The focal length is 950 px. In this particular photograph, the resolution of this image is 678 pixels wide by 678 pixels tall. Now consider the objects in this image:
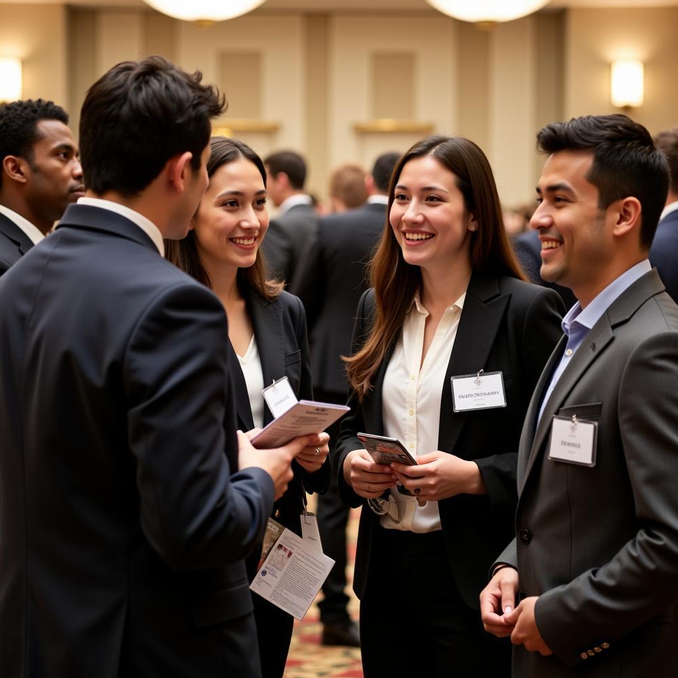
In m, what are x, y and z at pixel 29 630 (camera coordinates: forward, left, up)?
(1.59, 0.52, -0.49)

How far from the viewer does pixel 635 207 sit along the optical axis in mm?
1927

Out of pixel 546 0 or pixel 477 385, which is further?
pixel 546 0

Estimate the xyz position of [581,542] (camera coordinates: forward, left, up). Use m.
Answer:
(1.80, -0.46, -0.38)

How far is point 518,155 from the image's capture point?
10.7 m

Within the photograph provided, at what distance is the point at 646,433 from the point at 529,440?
393 mm

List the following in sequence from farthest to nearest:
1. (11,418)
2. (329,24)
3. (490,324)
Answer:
(329,24) > (490,324) > (11,418)

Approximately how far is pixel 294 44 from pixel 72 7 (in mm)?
2480

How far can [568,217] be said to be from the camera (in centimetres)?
196

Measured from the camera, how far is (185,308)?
1.47 m

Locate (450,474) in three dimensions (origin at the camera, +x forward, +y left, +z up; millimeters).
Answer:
(2257, -265, -322)

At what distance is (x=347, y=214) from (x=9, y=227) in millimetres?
2424

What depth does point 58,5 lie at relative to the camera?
10293 mm

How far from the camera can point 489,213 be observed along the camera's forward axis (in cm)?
252

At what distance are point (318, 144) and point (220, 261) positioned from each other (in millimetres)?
8512

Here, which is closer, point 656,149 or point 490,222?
point 656,149

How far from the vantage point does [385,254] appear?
2686mm

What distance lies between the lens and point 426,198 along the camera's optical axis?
2506 mm

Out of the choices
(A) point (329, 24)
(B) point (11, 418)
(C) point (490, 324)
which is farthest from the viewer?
(A) point (329, 24)

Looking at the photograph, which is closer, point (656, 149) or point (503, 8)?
point (656, 149)

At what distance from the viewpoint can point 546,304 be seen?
2429 millimetres

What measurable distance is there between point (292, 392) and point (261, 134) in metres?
8.75

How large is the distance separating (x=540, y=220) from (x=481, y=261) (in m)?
0.55
